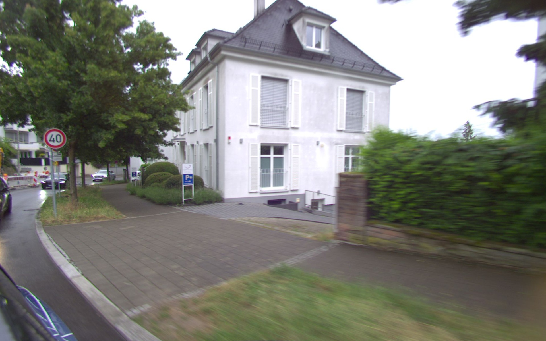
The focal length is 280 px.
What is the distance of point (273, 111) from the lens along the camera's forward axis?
44.2ft

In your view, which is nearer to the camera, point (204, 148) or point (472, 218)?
point (472, 218)

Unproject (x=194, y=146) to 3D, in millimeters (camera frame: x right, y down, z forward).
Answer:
(-4550, -1375, 17295)

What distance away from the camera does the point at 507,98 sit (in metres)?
5.45

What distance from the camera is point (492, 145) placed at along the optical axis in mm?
4459

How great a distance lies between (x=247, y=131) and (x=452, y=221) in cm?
934

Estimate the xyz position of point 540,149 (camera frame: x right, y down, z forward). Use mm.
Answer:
(3746, -268, 3908)

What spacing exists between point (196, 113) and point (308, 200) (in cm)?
817

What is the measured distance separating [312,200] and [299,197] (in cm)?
111

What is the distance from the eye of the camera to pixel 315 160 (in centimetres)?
1454

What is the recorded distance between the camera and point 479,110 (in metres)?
5.87

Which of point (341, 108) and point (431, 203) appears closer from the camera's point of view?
point (431, 203)

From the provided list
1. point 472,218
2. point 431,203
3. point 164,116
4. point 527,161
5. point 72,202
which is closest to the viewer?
point 527,161

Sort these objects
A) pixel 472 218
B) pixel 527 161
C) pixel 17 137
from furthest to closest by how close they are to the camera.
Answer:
pixel 17 137 → pixel 472 218 → pixel 527 161

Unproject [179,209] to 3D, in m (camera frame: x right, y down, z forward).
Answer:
(-3.44, 1.49, 10.88)

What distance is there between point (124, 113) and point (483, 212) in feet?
30.5

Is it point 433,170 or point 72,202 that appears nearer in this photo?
point 433,170

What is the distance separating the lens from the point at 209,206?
37.7 ft

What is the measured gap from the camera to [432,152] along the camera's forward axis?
471 cm

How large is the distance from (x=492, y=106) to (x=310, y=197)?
9.56m

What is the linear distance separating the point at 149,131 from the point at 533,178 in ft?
34.1

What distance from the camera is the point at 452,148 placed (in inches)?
180

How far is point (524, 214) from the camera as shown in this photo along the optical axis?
406 centimetres
